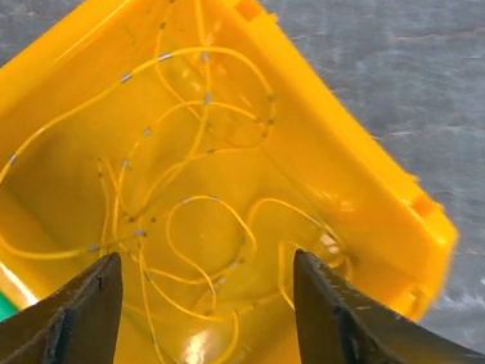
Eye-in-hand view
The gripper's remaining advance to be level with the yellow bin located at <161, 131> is 9.3 cm.
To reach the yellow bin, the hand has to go left.
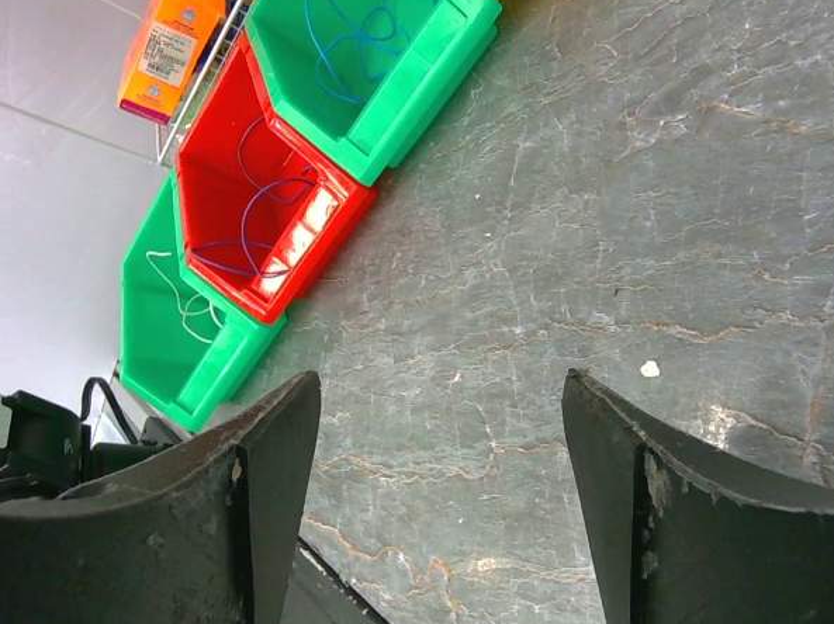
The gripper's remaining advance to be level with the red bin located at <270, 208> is 28.4 cm.
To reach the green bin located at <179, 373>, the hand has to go left.
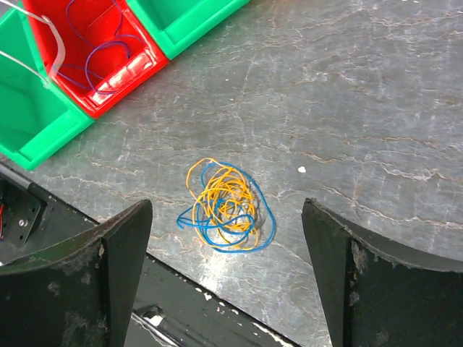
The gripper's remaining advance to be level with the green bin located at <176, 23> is 24.0 cm.
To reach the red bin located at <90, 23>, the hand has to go left.
